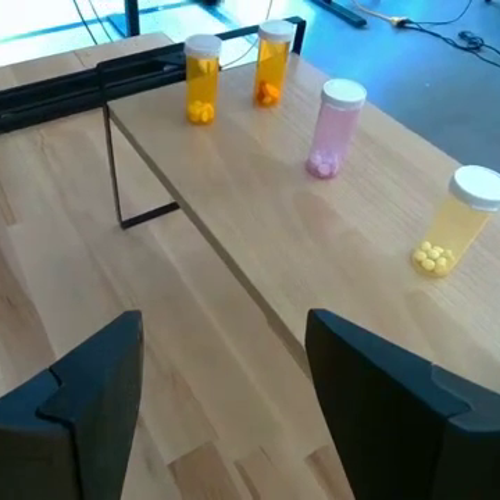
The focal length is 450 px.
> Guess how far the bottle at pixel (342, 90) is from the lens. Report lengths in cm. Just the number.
27.2
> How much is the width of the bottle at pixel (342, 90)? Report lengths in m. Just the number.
0.023
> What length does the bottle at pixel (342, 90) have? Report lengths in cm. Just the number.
6.4
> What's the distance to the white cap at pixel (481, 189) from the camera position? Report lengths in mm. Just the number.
214
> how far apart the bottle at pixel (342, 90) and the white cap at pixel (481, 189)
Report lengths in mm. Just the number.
101
